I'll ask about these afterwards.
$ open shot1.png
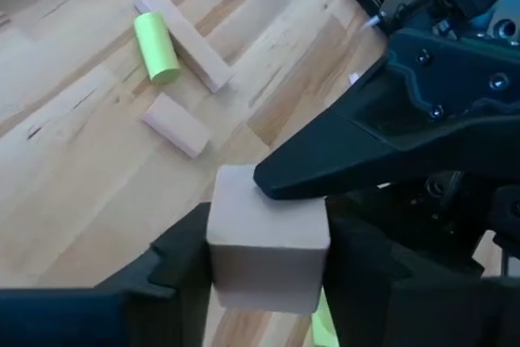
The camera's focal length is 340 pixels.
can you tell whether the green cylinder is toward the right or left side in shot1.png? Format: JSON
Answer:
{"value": "left"}
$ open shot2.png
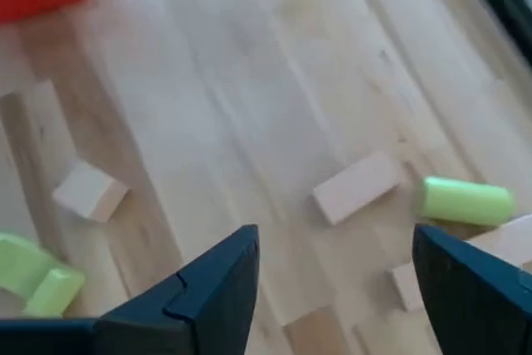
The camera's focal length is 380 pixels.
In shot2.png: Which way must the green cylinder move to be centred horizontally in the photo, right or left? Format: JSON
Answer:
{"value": "left"}
